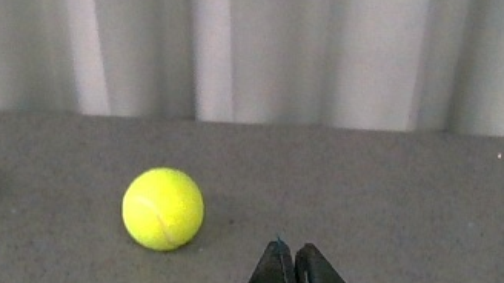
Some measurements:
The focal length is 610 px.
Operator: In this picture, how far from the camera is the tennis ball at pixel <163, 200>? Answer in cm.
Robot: 49.9
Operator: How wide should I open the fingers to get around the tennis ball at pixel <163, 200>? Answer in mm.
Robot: 66
